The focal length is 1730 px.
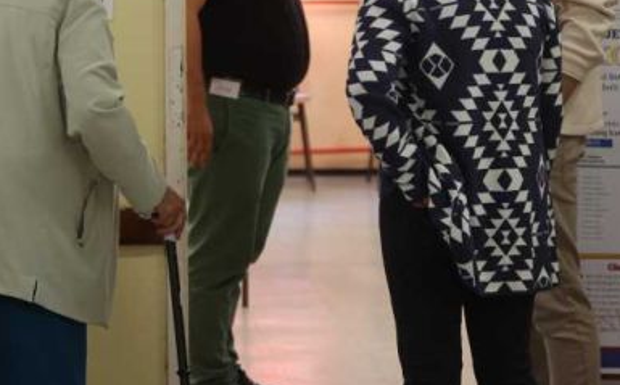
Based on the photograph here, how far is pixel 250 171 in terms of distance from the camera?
183 inches

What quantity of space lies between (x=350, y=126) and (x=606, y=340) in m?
6.94

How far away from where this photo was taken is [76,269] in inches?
129

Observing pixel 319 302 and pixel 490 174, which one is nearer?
pixel 490 174

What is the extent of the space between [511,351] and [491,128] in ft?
1.40

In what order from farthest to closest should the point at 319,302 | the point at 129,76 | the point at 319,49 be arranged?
1. the point at 319,49
2. the point at 319,302
3. the point at 129,76

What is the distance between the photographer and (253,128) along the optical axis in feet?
15.2

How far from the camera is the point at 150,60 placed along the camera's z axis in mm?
3978

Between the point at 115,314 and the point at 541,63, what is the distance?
4.10 ft

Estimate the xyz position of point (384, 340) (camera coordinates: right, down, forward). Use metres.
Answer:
(0.25, 0.51, 6.02)

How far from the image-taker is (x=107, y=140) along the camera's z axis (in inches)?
125

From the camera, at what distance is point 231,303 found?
473 centimetres

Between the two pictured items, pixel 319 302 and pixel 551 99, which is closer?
pixel 551 99

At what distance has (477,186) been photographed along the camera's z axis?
123 inches

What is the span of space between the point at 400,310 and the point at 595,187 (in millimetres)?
1092

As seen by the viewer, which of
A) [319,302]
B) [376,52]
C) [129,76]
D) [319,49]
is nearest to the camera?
[376,52]

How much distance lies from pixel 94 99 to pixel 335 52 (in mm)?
7765

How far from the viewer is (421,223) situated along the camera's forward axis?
3163mm

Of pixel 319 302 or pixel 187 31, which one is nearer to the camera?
pixel 187 31

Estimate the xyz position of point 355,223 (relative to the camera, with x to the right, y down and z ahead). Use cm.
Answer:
(24, 16, 925)

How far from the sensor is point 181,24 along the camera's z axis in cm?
398

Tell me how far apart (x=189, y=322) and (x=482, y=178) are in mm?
1696

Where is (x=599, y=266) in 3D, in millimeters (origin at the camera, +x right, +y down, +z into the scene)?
(683, 174, 4175)
